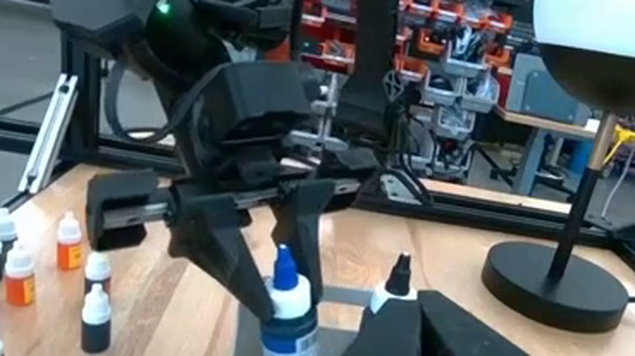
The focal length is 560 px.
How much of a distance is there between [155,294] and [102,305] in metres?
0.085

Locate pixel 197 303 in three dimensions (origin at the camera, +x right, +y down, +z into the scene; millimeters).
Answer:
(-98, 104, 462)

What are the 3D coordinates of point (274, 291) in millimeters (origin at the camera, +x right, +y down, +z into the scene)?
(-24, 66, 323)

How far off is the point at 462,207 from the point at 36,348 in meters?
0.560

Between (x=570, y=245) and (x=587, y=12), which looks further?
(x=570, y=245)

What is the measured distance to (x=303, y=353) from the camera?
0.329m

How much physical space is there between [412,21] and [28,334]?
6.644 feet

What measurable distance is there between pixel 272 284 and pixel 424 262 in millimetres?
317

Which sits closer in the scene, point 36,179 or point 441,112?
point 36,179

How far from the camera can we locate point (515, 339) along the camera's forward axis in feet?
1.586

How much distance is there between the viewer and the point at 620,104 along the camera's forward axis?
1.601ft

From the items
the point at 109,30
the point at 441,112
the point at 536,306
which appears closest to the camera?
the point at 109,30

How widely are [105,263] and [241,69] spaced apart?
21.1 centimetres

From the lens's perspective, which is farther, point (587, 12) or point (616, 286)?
point (616, 286)

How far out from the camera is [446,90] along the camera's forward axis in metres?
2.219

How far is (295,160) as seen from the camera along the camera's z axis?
1.228 feet

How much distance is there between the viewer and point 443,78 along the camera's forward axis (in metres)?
2.216

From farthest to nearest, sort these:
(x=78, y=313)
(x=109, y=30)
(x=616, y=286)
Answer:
(x=616, y=286) → (x=78, y=313) → (x=109, y=30)

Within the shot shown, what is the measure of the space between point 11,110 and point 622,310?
11.226 ft

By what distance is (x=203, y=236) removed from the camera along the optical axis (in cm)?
31.7

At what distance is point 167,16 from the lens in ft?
1.098

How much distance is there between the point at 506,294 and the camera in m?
0.541

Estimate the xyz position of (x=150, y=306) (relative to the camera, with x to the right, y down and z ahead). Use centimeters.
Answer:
(-13.2, 10.3, 44.8)
